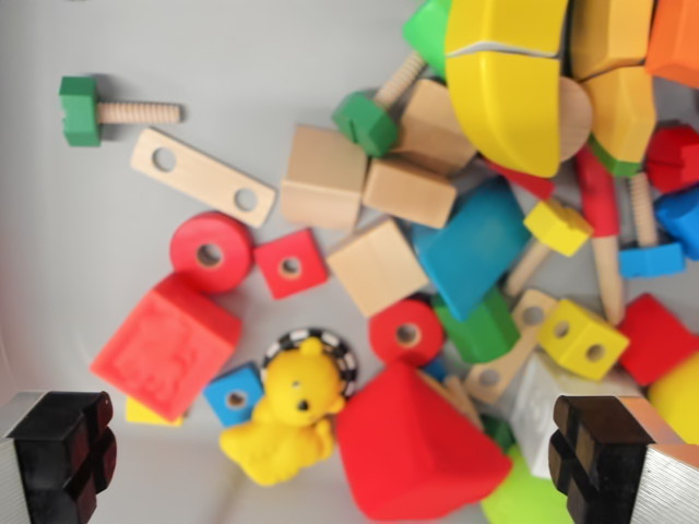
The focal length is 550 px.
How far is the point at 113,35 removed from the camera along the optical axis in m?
0.302

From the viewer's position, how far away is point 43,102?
310mm

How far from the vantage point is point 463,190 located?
0.325m

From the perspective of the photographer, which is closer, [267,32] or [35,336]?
[267,32]

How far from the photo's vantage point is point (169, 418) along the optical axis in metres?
0.305

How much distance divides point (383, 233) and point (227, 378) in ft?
0.446

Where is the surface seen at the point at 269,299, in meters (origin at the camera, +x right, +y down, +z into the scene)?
(-0.047, 0.022, 0.347)

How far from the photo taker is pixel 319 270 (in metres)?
0.332

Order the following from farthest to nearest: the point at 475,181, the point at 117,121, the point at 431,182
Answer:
the point at 475,181, the point at 117,121, the point at 431,182

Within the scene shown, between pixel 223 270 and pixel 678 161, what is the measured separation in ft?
0.821

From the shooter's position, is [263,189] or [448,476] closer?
[448,476]

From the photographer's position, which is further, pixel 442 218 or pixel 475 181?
pixel 475 181

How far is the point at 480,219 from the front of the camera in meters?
0.302

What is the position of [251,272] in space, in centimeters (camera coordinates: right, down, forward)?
(-5.7, 0.5, 34.2)

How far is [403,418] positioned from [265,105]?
18.8 centimetres

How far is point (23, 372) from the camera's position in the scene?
34.6cm

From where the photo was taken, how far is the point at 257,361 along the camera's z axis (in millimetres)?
359

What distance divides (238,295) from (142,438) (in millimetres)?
116

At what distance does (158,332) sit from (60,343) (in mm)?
97

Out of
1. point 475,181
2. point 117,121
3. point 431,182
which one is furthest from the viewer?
point 475,181

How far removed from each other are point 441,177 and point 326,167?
0.063 metres

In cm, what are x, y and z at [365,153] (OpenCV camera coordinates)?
(1.1, -6.1, 31.1)

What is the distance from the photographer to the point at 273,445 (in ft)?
1.103
